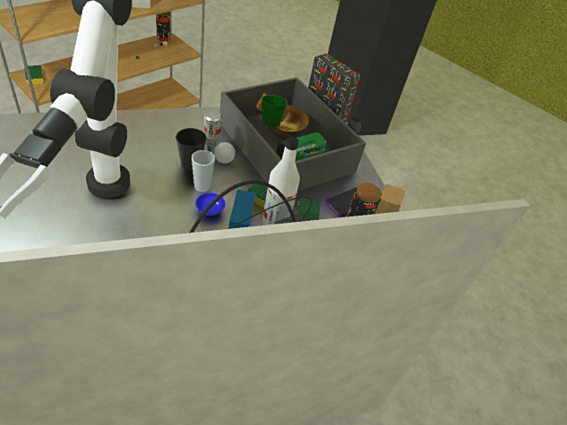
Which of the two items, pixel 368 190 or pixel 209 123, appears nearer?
pixel 368 190

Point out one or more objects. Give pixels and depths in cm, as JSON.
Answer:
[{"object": "box", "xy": [333, 84], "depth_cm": 158.6}, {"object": "cup", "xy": [189, 140], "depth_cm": 142.8}]

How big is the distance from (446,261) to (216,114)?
785 mm

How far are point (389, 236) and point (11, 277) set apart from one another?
0.668 meters

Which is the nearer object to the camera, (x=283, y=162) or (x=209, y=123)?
(x=283, y=162)

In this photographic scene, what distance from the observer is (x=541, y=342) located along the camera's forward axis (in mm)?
2079

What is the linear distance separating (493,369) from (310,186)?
3.806 feet

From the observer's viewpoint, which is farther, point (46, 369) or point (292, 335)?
point (292, 335)

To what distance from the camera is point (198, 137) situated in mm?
1420

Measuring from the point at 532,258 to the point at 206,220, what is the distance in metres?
1.862

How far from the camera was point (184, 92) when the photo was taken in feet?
8.199

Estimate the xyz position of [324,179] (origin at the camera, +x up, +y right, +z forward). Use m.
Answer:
(0.104, 0.127, 1.472)

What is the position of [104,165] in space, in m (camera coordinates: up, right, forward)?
(0.125, -0.479, 1.241)

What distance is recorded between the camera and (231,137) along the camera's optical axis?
5.138 ft

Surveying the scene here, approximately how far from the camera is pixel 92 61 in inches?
38.35

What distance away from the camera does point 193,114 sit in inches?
63.99

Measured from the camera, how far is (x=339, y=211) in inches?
54.75

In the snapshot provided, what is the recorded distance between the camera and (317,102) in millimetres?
1592
